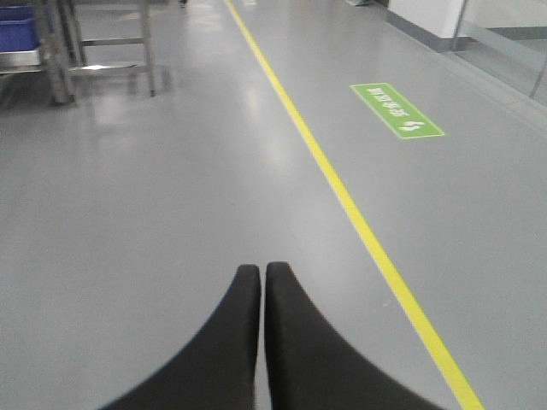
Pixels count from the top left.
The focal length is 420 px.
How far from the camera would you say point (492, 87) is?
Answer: 2.862 m.
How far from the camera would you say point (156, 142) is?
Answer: 2.131 m.
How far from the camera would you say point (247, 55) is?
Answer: 3.251 m.
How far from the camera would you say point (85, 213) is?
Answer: 1.669 m.
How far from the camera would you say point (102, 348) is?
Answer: 1.184 m.
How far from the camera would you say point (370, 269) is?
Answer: 1.448 m.
